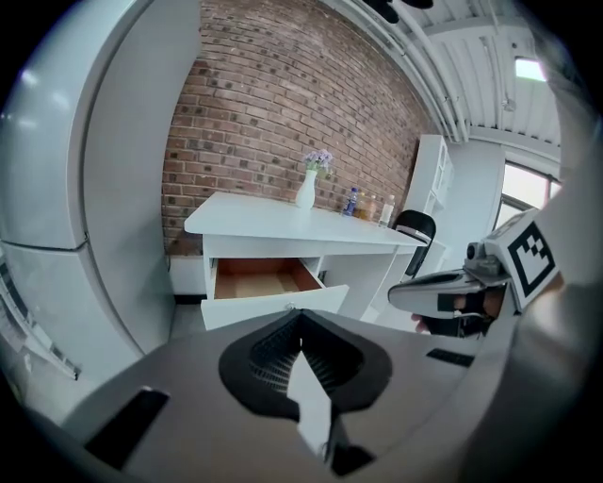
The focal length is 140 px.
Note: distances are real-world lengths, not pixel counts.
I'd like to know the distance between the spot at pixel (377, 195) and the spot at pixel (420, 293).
around 1.359 m
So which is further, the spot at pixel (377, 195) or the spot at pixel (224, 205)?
the spot at pixel (377, 195)
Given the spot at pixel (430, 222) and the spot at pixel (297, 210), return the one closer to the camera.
the spot at pixel (297, 210)
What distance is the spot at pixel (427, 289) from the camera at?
around 0.111 m
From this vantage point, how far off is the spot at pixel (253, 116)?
around 0.588 m
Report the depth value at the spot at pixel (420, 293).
around 0.113 m
